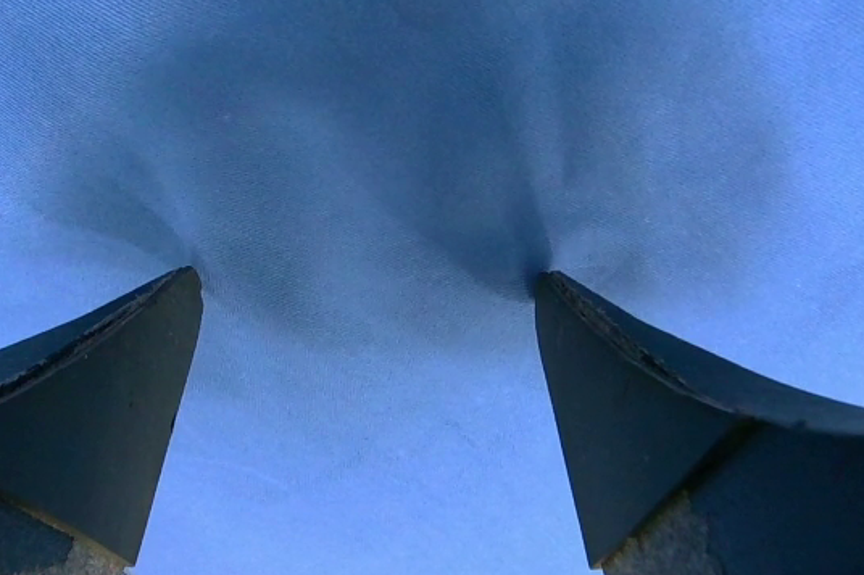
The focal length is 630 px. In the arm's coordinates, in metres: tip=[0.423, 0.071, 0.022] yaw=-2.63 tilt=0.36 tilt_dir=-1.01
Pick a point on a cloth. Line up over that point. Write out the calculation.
Cloth: at (369, 70)
Going straight down, the gripper lands at: (370, 267)
Gap right in the image ≈ 0.001 m
Gap up in the image ≈ 0.050 m
Image right, in the arm's axes = (cos(yaw), sin(yaw)) = (cos(-2.63), sin(-2.63)) = (-0.872, -0.490)
Image up, in the arm's axes = (-sin(yaw), cos(yaw)) = (0.490, -0.872)
Move = gap right × image right + gap up × image up = 0.001 × (-0.872, -0.490) + 0.050 × (0.490, -0.872) = (0.024, -0.044) m
Target = tip + move = (0.423, 0.071) + (0.024, -0.044) = (0.447, 0.027) m
Length of the move = √(0.024² + (-0.044)²) = 0.050 m
Already lined up (within 0.02 m)? 0.050 ≥ 0.02, so no
